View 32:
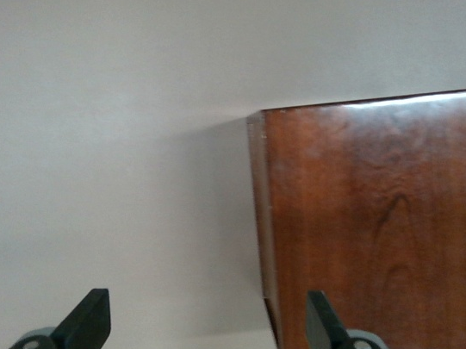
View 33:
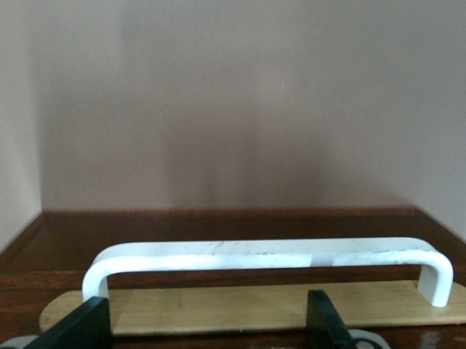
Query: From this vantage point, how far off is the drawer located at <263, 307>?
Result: about 15.4cm
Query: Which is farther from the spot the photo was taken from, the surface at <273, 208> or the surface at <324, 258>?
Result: the surface at <273, 208>
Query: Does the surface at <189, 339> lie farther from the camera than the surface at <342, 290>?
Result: nope
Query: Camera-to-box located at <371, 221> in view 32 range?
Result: about 40.2cm
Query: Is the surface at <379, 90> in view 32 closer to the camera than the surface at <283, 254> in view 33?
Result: nope
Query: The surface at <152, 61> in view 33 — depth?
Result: about 25.4cm
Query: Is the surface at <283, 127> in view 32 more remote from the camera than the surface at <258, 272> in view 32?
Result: nope
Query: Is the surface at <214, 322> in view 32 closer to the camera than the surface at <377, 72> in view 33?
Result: nope
